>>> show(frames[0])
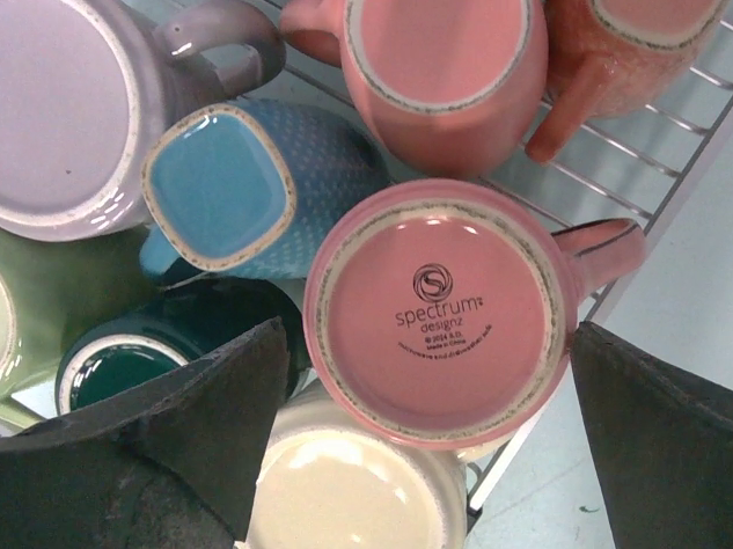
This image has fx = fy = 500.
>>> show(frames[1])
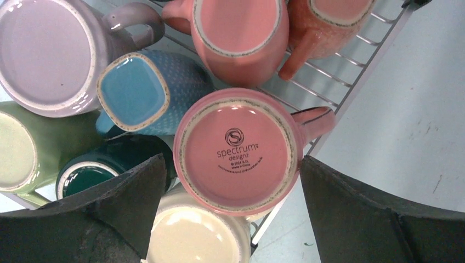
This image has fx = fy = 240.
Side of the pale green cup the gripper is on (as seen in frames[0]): right
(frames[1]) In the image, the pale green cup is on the left.
